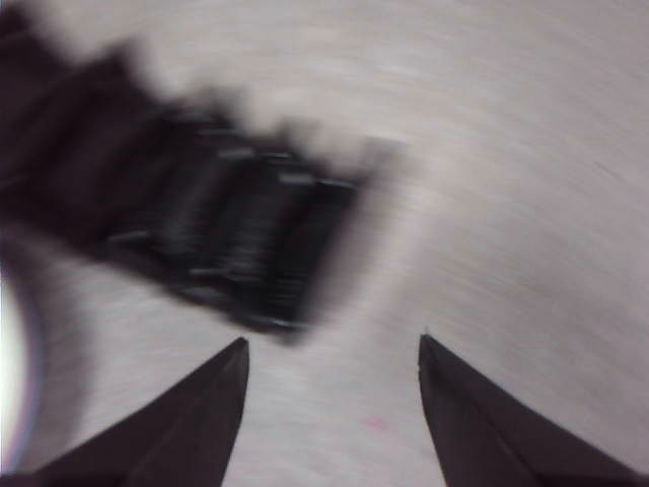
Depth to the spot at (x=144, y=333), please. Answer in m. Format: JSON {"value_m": 0.287}
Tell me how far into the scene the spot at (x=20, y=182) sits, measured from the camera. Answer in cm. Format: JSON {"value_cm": 26.8}
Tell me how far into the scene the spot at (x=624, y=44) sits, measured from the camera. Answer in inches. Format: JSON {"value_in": 16.1}
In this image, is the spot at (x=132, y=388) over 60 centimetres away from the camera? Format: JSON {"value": false}
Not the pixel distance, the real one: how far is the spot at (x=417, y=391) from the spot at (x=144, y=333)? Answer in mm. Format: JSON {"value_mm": 176}
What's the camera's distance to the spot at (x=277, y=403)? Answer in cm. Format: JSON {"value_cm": 28.2}
